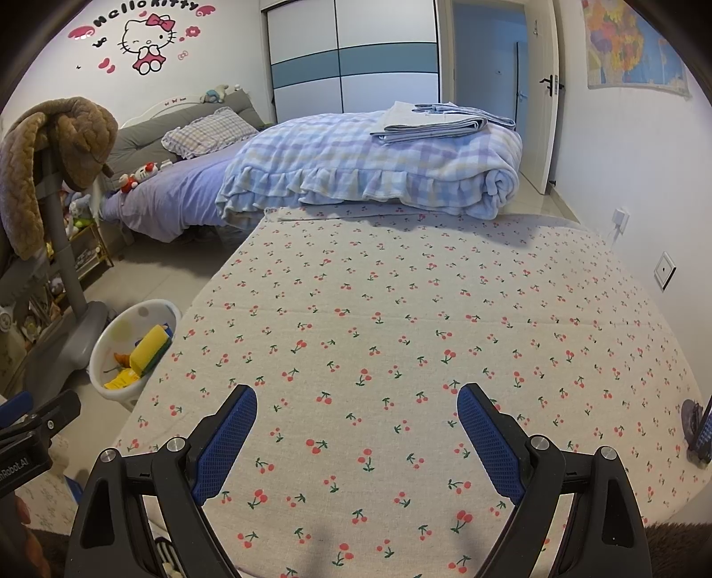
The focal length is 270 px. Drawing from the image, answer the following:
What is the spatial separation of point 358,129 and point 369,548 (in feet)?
2.098

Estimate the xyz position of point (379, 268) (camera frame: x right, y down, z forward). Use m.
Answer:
(0.029, -0.062, 0.374)

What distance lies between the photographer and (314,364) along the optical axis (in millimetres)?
261

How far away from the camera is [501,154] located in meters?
0.350

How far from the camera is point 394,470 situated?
0.182 m

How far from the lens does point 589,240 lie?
43.7 cm

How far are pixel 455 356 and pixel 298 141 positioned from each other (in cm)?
54.0

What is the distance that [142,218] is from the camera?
0.941 meters

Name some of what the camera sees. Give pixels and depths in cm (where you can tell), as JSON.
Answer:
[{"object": "cherry-print tablecloth", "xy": [423, 338], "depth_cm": 27.9}, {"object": "bin", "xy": [111, 347]}, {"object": "plaid blanket", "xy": [370, 169], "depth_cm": 44.3}]

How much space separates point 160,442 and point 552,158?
2.556m

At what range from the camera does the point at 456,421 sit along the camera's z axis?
0.208 metres

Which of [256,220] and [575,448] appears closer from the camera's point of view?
[575,448]

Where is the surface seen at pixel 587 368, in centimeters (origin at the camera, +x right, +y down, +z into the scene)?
(25.8, 6.2, 22.4)

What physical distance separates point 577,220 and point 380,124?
4.836ft

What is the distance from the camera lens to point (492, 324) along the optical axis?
0.939 ft

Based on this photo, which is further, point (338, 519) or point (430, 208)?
point (430, 208)

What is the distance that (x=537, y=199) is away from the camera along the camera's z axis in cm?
153.1
